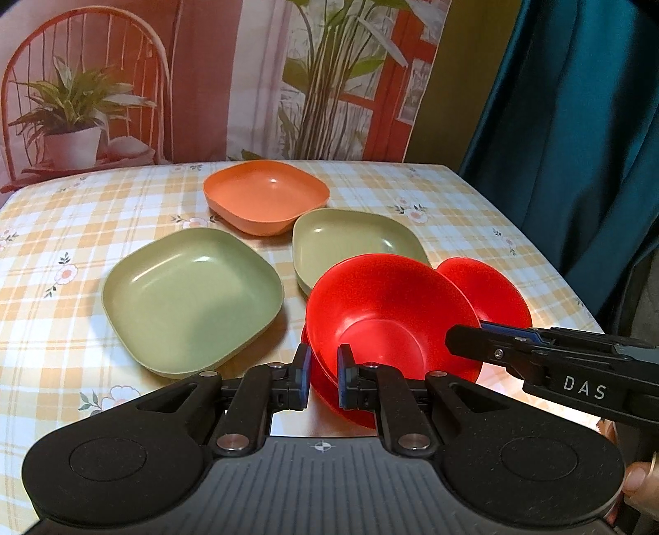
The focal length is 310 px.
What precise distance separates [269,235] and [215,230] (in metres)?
0.060

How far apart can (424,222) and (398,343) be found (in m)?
0.257

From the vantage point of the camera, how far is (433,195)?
1.572ft

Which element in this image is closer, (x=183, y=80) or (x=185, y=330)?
(x=185, y=330)

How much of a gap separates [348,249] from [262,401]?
26.3 cm

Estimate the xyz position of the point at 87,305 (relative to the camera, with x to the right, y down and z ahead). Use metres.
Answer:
(-0.214, 0.029, 0.223)

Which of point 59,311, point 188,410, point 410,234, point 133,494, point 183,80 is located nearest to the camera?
point 133,494

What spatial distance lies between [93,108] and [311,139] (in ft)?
1.399

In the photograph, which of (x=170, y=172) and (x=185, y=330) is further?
(x=170, y=172)

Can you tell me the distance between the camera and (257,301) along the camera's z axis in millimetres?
257

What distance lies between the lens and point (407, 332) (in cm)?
20.8

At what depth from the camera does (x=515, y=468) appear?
0.042 meters

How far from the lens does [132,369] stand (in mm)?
195

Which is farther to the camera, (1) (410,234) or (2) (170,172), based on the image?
(2) (170,172)

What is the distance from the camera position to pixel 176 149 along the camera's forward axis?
1.635 feet

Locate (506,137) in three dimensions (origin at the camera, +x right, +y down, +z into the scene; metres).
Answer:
(0.404, -0.294, 0.519)

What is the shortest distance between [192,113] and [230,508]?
0.567 meters

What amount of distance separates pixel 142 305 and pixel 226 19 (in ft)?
1.476

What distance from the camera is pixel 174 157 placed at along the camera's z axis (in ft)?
1.664

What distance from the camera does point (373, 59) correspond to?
0.448m

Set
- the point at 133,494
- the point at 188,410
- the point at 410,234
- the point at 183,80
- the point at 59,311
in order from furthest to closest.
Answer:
the point at 183,80, the point at 410,234, the point at 59,311, the point at 188,410, the point at 133,494

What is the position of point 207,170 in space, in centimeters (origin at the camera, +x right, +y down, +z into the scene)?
(-17.0, -15.9, 43.0)

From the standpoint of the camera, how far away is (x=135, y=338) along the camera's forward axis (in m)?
0.209
